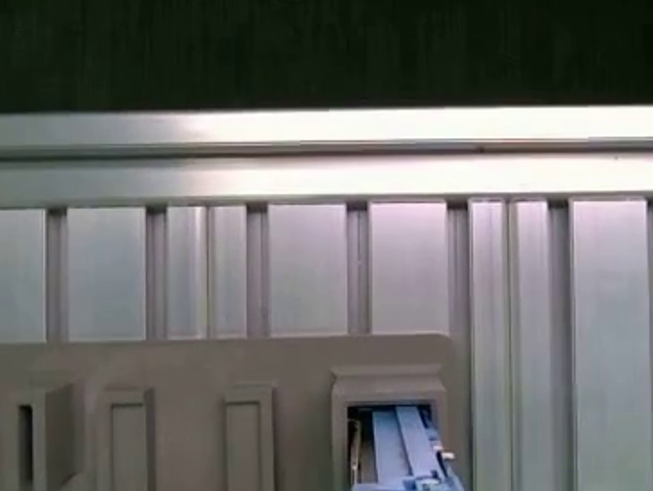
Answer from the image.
Judge whether point (263,473) lies more than 400 mm away from the camera.
no
Between point (263,473) and point (461,87), how far is it, in millimeters? Digits only.
916
Between point (89,276) and point (295,80), how far is it, in millimeters? Digits only.
861
Estimate how far from the lens point (286,479) is. Report lengths in millimeters. Digits only.
268
whats closer to the camera point (89,276) or point (267,20)
point (89,276)
What is the direct line distance between point (286,479) and point (267,20), in millimeters? Digits only.
950
